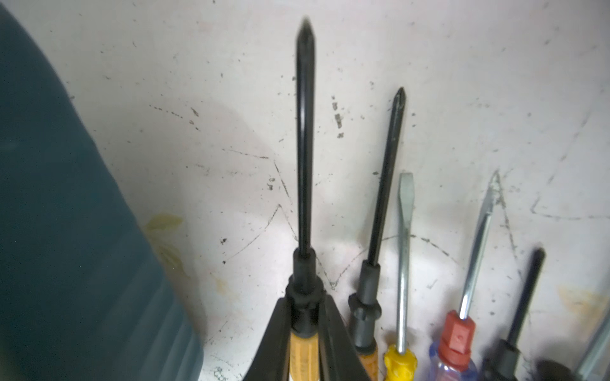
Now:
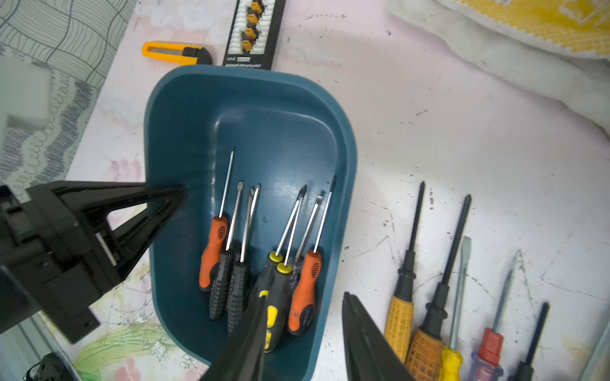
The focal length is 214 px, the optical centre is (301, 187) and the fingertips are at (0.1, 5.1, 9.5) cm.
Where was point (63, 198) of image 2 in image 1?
out of view
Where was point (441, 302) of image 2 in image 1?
[369, 295]
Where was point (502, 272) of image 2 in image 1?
[469, 216]
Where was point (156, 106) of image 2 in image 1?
out of view
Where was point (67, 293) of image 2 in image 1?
out of view
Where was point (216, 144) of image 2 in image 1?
out of view
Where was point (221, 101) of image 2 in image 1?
out of view
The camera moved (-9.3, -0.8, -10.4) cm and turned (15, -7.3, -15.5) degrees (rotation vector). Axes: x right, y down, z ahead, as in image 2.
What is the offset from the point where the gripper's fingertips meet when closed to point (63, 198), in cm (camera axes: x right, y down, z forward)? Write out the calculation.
In image 1: out of view, so can't triangulate
Depth ≈ 12.8 cm
Right of the camera = (x − centre x) × depth ÷ focal length = (63 − 301) × 12.8 ÷ 214 = -14.2 cm
Down from the camera = (y − centre y) × depth ÷ focal length = (198 − 187) × 12.8 ÷ 214 = 0.7 cm
From the fingertips = (right, down, depth) − fingertips = (-14.2, 0.7, 12.8) − (0.1, 5.1, 9.5) = (-14.3, -4.4, 3.3) cm
Between the fingers? no
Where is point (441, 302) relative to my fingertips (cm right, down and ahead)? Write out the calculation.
In image 1: (369, 295)
Lens distortion: small
With the camera's turn undone = (369, 295) rotated by (-15, 7.3, 15.5) degrees = (369, 410)
Disparity in y = 410 − 302 = 108 px
Pixels from centre = 410 − 187 = 223 px
Depth = (focal length × move down − pixels from centre × move ahead) ÷ disparity = (214 × (-0.8) − 223 × (-10.4)) ÷ 108 = (-171.2 − (-2319.2)) ÷ 108 = 2148 ÷ 108 = 19.9 cm
Right of the camera ≈ 13.0 cm
Down from the camera ≈ 10.0 cm
From the fingertips = (right, down, depth) − fingertips = (13.0, 10.0, 19.9) − (0.1, 5.1, 9.5) = (12.9, 4.9, 10.4) cm
Between the fingers? no
